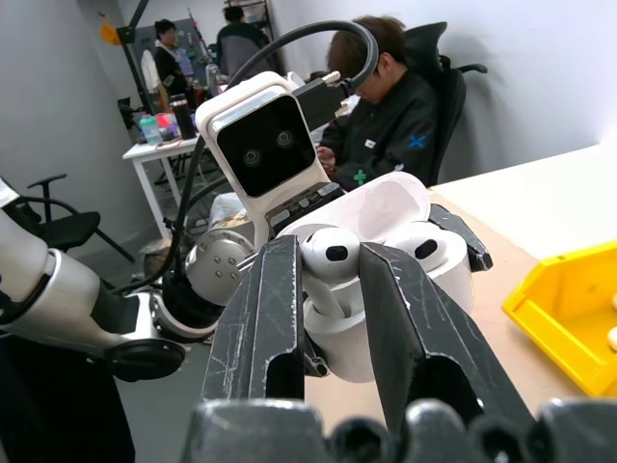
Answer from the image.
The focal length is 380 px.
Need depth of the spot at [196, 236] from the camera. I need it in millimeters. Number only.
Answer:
276
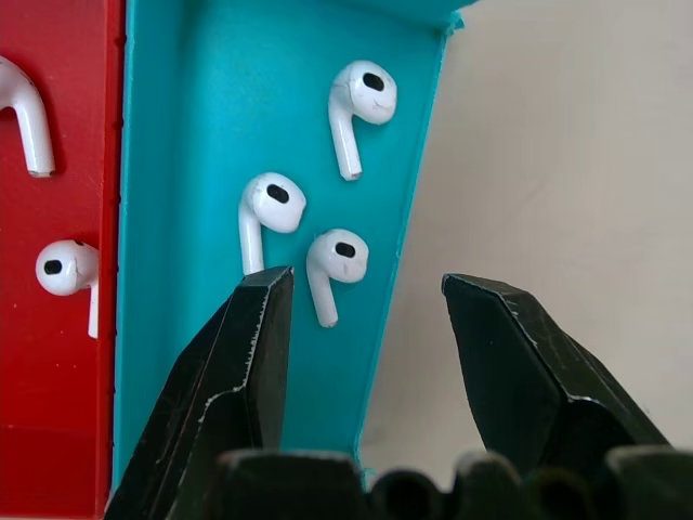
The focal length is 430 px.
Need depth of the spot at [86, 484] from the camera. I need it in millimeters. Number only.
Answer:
134
